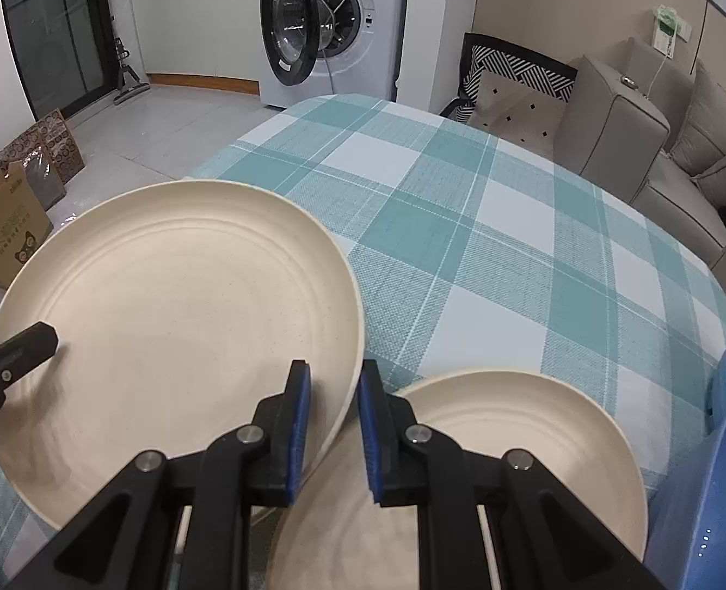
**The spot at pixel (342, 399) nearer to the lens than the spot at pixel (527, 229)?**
Yes

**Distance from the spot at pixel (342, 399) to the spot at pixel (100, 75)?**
Approx. 2473 mm

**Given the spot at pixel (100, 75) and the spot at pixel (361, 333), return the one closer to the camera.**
The spot at pixel (361, 333)

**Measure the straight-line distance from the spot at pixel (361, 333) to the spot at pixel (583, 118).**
Approx. 1153 mm

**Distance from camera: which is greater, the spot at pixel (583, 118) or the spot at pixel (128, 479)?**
The spot at pixel (583, 118)

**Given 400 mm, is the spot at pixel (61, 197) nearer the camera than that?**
No

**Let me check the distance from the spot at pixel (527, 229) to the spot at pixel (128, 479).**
Approx. 311 mm

